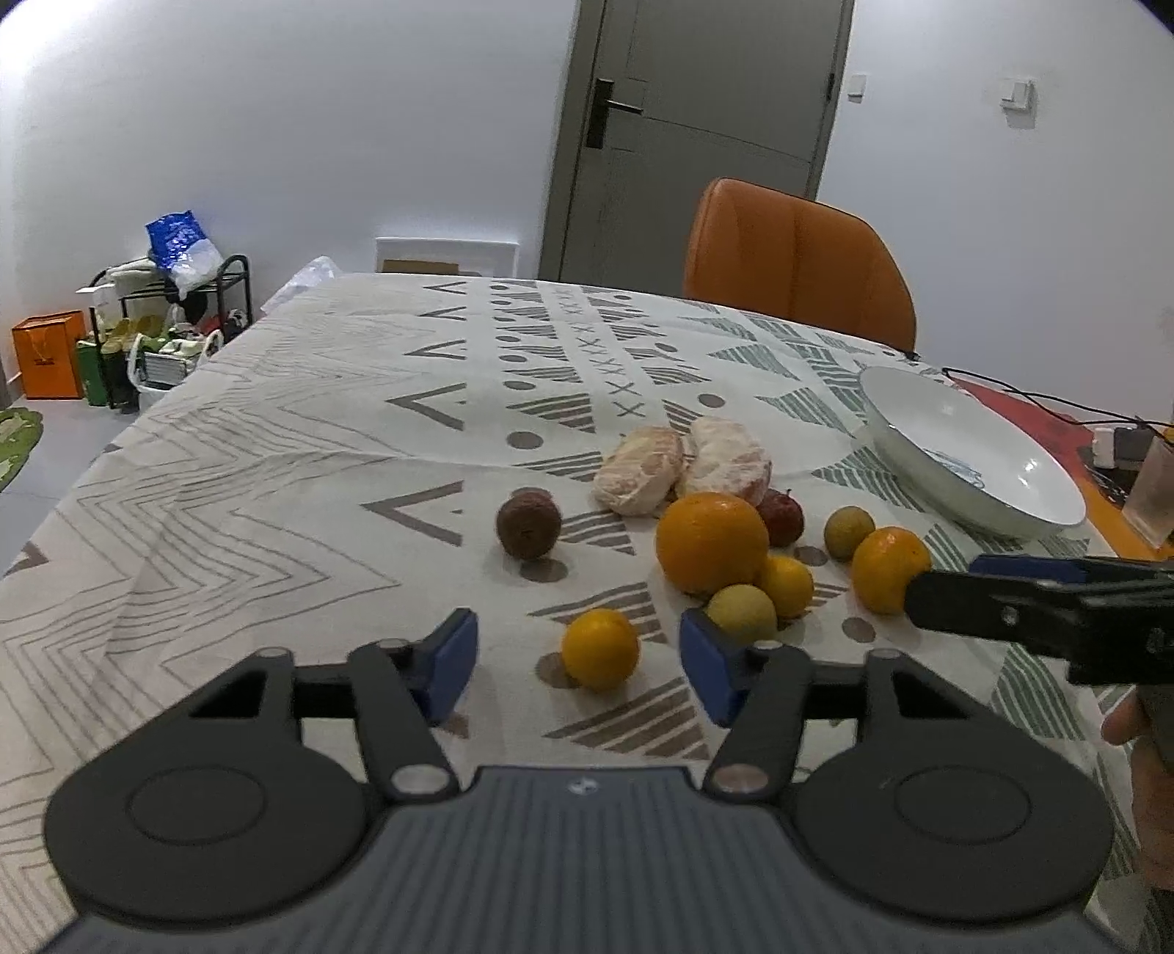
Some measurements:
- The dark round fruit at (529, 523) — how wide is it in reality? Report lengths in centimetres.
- approx. 2.5 centimetres
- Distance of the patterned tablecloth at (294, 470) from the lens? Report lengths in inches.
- approx. 9.0 inches
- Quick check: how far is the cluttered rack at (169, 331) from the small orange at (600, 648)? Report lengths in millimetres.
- approx. 1807 millimetres
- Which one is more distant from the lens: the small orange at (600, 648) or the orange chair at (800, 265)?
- the orange chair
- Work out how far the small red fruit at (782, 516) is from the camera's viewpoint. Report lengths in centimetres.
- approx. 23.7 centimetres
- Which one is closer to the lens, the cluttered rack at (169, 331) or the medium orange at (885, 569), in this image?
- the medium orange
